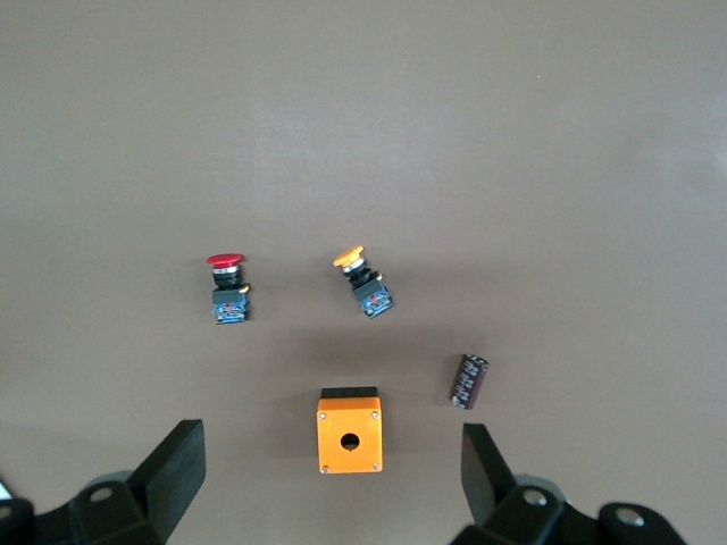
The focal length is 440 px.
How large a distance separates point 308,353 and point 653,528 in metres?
0.47

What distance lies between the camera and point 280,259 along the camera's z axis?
1.708 feet

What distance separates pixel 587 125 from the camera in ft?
1.65

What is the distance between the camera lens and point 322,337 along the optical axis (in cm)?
53.8

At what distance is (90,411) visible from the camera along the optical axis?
1.793ft

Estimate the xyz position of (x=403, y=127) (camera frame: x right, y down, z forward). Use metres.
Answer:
(0.042, -0.167, 0.499)

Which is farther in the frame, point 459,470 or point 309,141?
point 459,470

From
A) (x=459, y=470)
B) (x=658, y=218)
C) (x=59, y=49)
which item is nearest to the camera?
(x=59, y=49)

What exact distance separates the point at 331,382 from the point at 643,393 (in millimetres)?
401

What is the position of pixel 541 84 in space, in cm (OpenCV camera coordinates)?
(19.8, -21.5, 49.5)

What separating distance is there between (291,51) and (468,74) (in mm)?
199

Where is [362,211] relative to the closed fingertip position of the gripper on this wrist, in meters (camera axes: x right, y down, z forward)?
(0.007, -0.133, 0.350)

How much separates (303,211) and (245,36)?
20.0 cm

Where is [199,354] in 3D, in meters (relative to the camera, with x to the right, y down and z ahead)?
(-0.205, 0.099, 0.538)

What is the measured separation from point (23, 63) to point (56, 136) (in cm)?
8.2

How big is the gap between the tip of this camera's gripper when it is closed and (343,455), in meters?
0.37

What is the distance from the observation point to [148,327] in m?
0.53

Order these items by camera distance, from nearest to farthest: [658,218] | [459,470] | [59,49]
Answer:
[59,49]
[658,218]
[459,470]

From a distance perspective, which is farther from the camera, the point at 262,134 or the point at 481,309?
the point at 481,309

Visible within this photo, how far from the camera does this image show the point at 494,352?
21.51 inches

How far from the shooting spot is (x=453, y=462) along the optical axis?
0.57 meters

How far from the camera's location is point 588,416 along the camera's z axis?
22.20 inches

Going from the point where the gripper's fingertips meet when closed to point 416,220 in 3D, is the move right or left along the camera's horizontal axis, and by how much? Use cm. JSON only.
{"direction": "right", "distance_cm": 6.9}

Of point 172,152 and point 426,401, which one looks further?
point 426,401

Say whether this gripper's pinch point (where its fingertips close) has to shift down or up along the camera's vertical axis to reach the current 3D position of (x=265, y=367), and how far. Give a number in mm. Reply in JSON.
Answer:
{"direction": "down", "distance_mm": 55}

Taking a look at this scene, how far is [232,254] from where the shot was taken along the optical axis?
51.2cm

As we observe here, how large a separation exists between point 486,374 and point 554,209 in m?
0.22
